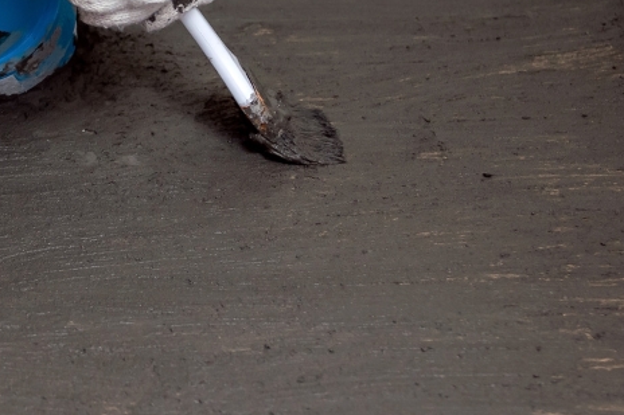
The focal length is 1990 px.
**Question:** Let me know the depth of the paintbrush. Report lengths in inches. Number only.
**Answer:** 38.2

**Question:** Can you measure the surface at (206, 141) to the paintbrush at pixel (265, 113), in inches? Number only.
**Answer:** 1.4

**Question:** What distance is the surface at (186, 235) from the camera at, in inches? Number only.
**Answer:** 36.5

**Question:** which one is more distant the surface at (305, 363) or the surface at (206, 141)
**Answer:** surface at (206, 141)

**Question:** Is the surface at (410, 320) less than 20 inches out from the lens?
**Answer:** Nope

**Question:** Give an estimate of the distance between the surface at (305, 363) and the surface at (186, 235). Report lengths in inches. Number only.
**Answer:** 3.9

